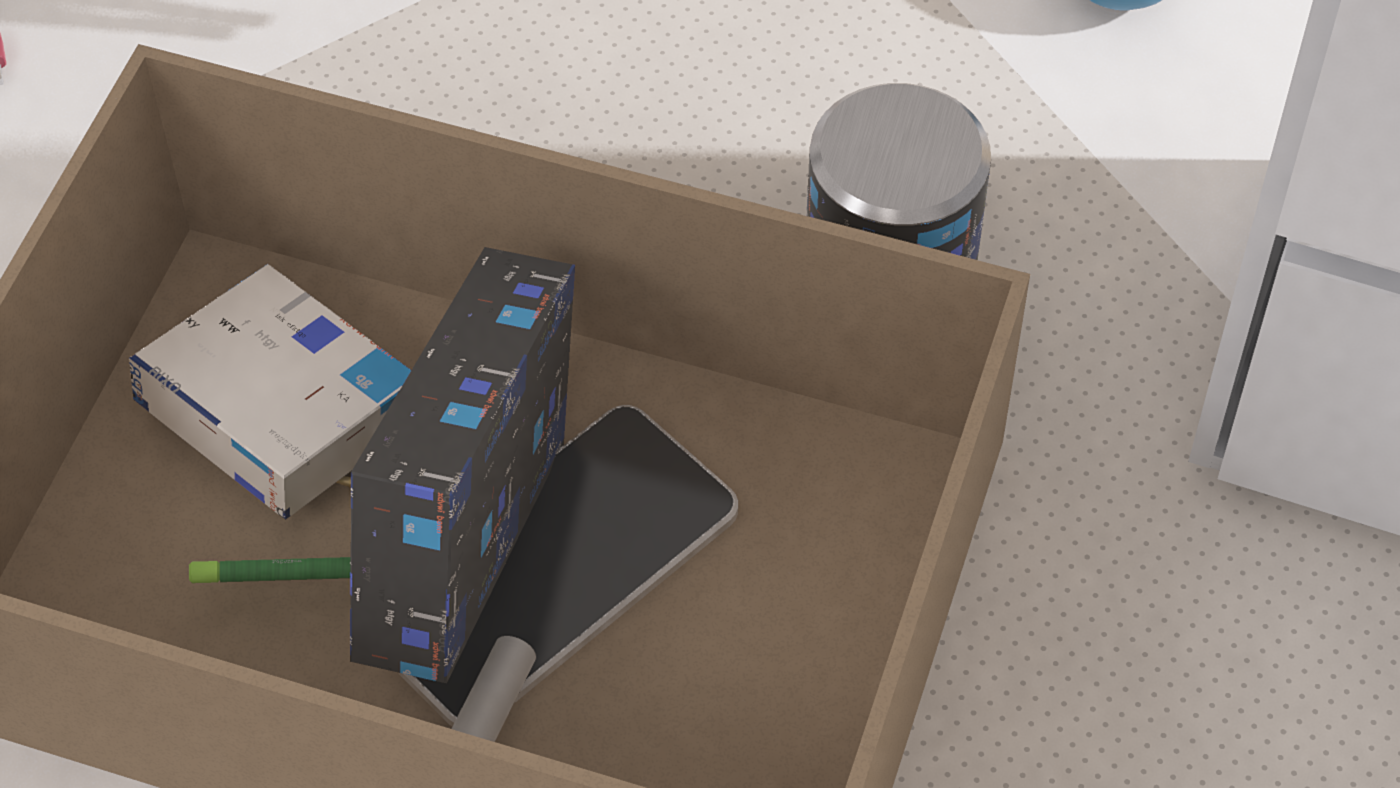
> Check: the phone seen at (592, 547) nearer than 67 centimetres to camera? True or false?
false
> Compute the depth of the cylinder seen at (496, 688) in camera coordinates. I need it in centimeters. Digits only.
106.1
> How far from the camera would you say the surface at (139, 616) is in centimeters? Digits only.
111.2
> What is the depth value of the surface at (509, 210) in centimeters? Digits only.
113.0
